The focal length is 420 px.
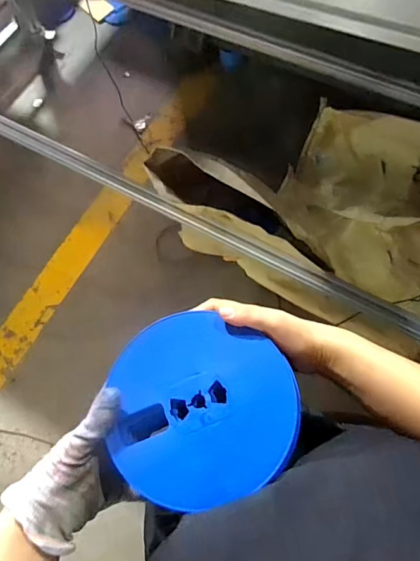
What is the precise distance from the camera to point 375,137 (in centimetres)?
164.2

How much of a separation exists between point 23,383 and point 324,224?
4.015ft

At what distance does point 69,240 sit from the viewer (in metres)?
1.605

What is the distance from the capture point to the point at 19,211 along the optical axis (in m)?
1.785

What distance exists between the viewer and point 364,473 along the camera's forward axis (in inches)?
11.60

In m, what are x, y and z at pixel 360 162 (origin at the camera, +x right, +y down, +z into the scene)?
(0.567, -0.445, 1.581)

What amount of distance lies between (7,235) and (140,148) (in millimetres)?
688

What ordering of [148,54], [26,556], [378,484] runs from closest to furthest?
[378,484] < [26,556] < [148,54]

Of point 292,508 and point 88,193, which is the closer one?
point 292,508

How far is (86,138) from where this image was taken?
1.789 m

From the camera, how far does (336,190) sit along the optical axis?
1.572m

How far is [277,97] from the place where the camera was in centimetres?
178.3

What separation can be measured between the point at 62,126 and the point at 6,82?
30.2 centimetres

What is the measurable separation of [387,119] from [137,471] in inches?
64.17

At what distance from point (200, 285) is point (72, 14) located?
1.473 meters

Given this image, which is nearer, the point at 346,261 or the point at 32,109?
the point at 346,261

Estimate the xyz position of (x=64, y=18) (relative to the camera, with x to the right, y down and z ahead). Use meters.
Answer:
(-0.673, -1.210, 1.934)

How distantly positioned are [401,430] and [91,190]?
1652 mm

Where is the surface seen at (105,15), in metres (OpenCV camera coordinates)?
(-0.505, -1.278, 2.023)

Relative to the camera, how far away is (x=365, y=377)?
0.393 m

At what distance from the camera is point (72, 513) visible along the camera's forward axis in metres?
0.356

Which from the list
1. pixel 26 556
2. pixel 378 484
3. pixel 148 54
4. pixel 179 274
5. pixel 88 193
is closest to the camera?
pixel 378 484

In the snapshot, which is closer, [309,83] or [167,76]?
[309,83]
